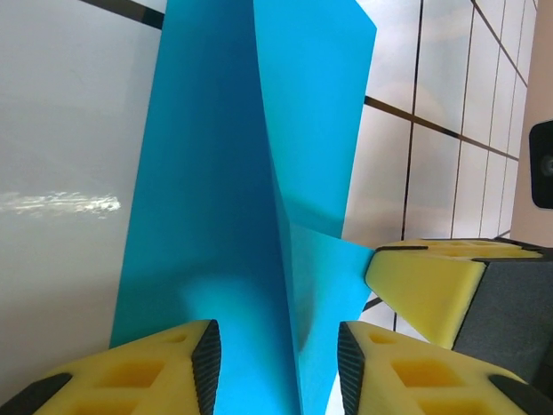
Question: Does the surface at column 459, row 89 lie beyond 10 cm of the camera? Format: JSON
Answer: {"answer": true}

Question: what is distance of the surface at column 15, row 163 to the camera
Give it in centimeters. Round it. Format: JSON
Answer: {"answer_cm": 6}

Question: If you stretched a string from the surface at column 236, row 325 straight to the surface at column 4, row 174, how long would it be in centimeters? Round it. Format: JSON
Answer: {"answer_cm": 7}

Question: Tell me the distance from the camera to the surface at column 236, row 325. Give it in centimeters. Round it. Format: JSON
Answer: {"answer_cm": 11}

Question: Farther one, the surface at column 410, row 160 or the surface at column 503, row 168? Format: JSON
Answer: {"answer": "surface at column 503, row 168"}

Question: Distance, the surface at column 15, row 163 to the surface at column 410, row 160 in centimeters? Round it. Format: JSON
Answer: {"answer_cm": 19}

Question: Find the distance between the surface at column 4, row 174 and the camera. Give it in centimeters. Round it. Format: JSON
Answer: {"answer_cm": 6}

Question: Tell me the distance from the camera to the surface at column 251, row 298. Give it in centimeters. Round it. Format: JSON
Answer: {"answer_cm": 11}

